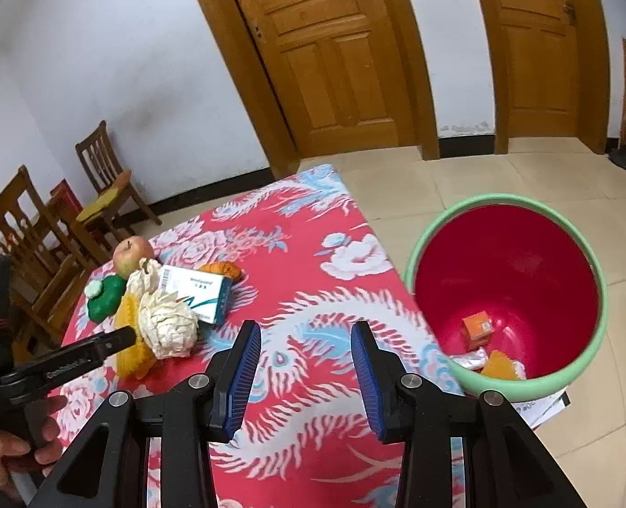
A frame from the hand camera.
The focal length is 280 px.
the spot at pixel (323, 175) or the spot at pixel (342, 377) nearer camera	spot at pixel (342, 377)
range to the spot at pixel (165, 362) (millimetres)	254
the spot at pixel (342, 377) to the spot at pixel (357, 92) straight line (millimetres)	1618
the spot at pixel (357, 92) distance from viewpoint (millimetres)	1416
